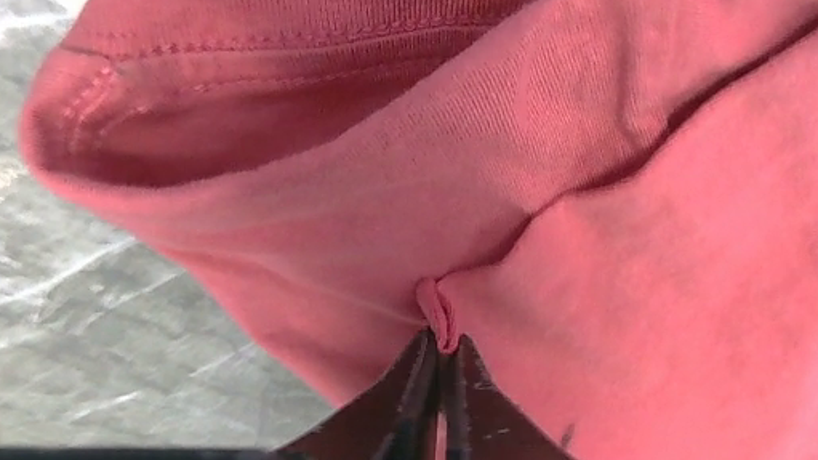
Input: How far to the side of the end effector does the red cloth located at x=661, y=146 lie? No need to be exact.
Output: Right 5 cm
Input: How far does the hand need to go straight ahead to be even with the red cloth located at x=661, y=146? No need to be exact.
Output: Approx. 3 cm
